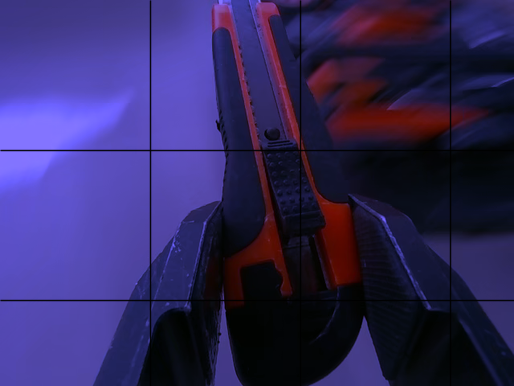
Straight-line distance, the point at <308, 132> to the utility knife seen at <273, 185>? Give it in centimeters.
Estimated: 2.7 cm.

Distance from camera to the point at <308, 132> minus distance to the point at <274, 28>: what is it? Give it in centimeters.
Depth difference is -3.1 cm.

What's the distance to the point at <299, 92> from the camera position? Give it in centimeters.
Looks like 12.0 cm.

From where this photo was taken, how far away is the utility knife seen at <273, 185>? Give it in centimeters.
Estimated at 9.5 cm.

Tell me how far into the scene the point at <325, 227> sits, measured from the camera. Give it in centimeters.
9.0 cm or so.

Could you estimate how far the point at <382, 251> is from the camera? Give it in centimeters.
Depth: 7.3 cm.

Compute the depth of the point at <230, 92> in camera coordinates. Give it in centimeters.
About 12.1 cm from the camera.

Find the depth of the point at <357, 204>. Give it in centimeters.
Somewhere near 8.9 cm.

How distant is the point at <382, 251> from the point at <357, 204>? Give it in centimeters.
Roughly 1.9 cm.

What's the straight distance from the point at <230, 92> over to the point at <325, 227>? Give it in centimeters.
My estimate is 6.4 cm.

